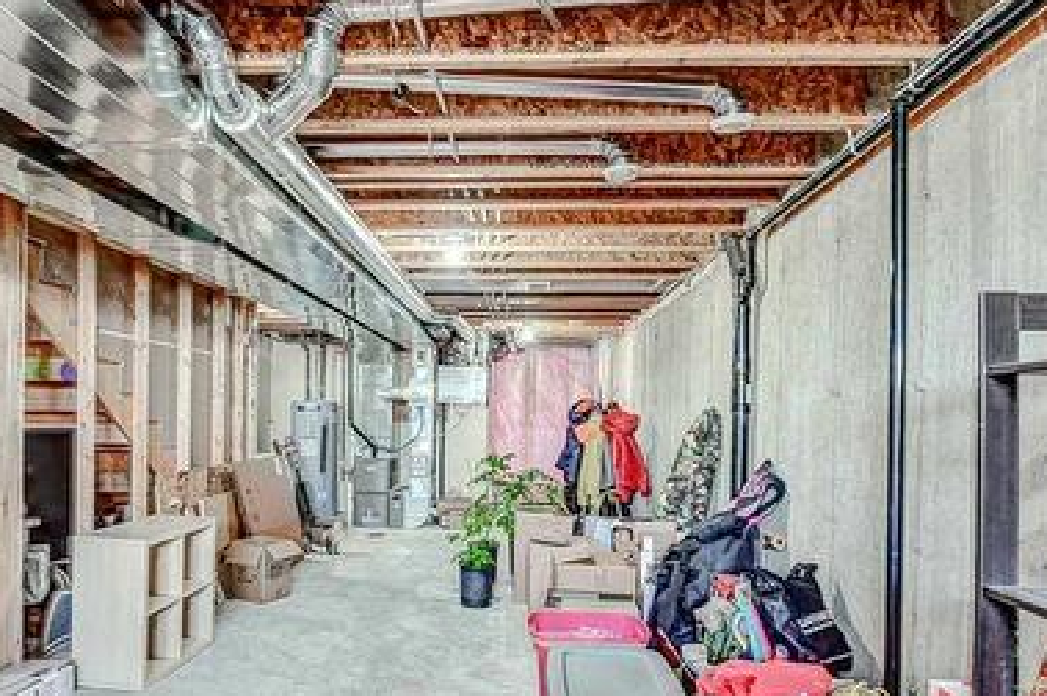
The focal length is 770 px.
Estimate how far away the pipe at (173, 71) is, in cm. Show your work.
Edges: (147, 19), (203, 134)
Physical size ≈ 32.7 cm
Apparent size = sqrt((203 - 147)^2 + (134 - 19)^2) = 128 px
Distance = focal length * physical size / apparent size = 770 * 32.7 / 128 = 196.7 cm
